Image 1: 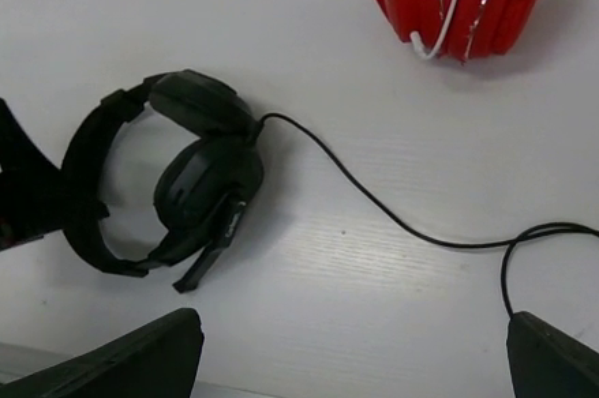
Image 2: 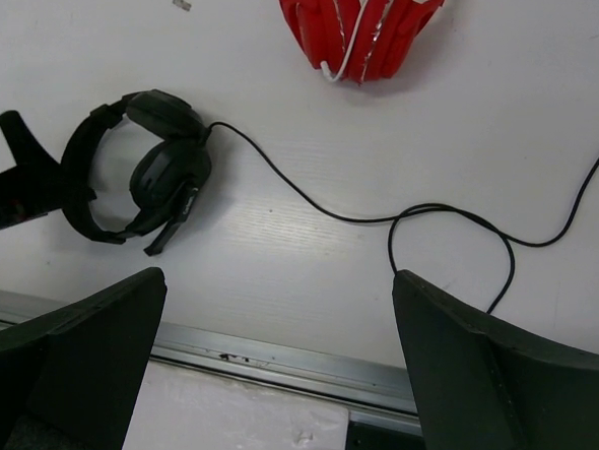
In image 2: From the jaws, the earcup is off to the left as seen in the photo.
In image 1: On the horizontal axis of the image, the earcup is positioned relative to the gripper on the left.
